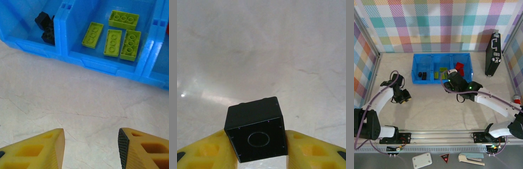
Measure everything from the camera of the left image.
[request] How far away does the sorted legos at <112, 42> sit from the point where this was shot? (in centimeters)
[reply] I'd estimate 32.5 cm.
[request] How far do the arm's fingertips sit from the tray at <98, 63>? (in centimeters)
[reply] 18.9 cm away.
[request] Are the gripper and the sorted legos at <112, 42> aligned to within 2 cm? Return a boolean.
[reply] false
